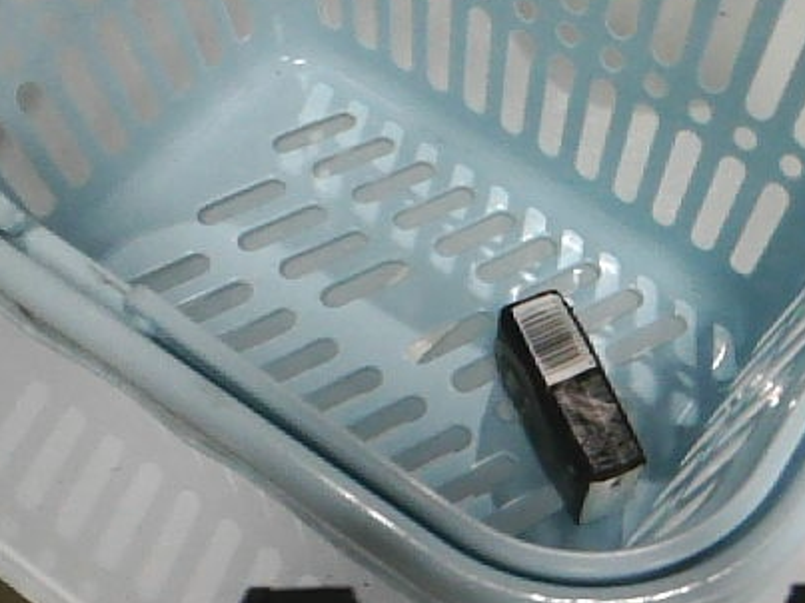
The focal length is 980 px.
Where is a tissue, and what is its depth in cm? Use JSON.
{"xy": [570, 404], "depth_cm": 33.4}
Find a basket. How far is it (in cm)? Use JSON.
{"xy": [716, 596], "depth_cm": 18.6}
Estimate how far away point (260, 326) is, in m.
0.396
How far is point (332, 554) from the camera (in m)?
0.370
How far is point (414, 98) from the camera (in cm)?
43.8
